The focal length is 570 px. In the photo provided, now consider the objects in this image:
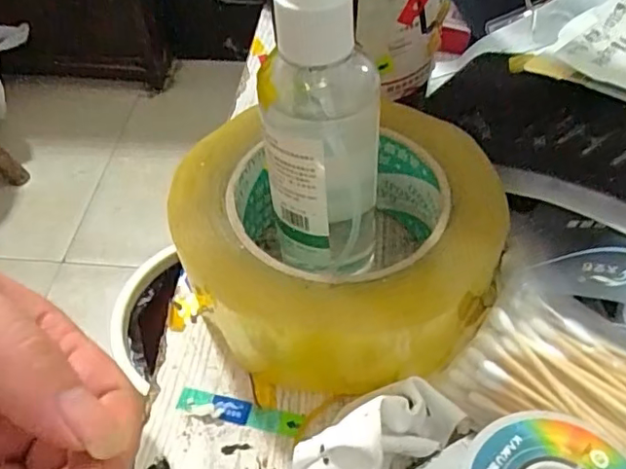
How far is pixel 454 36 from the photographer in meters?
0.356

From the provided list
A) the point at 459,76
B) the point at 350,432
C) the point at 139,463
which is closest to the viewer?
the point at 350,432

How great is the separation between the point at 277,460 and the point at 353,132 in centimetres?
11.6

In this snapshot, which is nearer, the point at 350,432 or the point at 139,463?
the point at 350,432

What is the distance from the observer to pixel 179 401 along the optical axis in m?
0.212

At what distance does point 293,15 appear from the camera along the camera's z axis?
6.21 inches

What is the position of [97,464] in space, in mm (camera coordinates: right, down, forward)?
(-56, 60, 150)

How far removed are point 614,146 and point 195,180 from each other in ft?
0.518

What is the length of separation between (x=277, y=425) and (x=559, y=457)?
3.79 inches

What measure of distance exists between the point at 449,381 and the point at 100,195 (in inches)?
49.06

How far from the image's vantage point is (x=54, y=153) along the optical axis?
1336 mm

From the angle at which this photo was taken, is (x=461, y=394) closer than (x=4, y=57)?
Yes

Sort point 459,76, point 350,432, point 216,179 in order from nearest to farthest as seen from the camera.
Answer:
point 350,432, point 216,179, point 459,76

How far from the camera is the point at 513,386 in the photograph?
0.606 ft

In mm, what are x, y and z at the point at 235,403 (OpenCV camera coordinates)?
(-29, 63, 211)

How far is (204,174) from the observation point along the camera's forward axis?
0.730ft

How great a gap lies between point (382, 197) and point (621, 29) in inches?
5.07

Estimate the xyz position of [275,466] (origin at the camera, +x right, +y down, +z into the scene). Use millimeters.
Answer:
(-13, 80, 196)

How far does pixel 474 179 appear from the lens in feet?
0.694

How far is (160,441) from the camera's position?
0.666 ft

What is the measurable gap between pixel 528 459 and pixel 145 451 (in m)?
0.127

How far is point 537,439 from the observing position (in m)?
0.163

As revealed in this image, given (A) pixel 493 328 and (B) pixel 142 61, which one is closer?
(A) pixel 493 328
